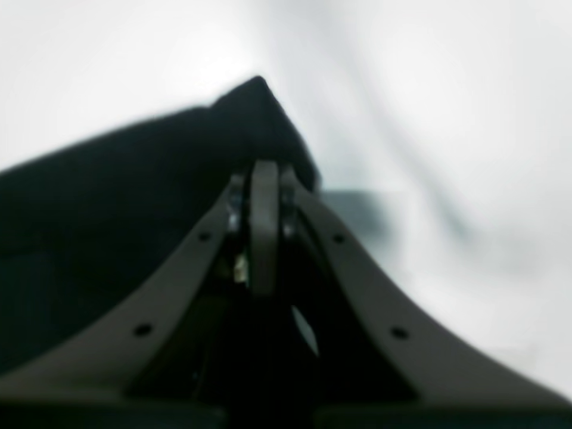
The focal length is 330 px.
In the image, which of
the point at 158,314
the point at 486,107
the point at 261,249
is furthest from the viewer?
the point at 486,107

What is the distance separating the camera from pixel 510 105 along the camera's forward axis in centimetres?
12.3

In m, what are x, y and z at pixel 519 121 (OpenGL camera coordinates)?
(0.085, 0.034, -0.124)

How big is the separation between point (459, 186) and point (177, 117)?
11.1 cm

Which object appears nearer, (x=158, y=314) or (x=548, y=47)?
(x=158, y=314)

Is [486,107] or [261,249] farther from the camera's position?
[486,107]

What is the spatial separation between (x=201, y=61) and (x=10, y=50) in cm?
7.5

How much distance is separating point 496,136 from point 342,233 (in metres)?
0.08

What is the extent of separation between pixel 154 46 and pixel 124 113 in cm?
2.7

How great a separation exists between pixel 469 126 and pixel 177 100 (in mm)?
109

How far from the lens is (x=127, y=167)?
12.4 cm

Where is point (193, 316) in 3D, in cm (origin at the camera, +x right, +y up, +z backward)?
(-1.9, -2.1, -6.5)

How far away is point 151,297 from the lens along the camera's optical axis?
0.215 feet

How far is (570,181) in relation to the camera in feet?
0.42

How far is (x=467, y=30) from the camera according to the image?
0.385 feet

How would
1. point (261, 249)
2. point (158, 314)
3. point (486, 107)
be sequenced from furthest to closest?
point (486, 107)
point (261, 249)
point (158, 314)

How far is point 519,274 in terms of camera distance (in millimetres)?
136

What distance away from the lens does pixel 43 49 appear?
11.9 centimetres

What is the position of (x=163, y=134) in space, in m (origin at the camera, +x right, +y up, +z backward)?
(-0.046, 0.030, -0.121)

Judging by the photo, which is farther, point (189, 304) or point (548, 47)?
point (548, 47)

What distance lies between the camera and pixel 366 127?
124 millimetres

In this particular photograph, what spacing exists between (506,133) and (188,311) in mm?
128

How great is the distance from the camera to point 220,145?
122 mm
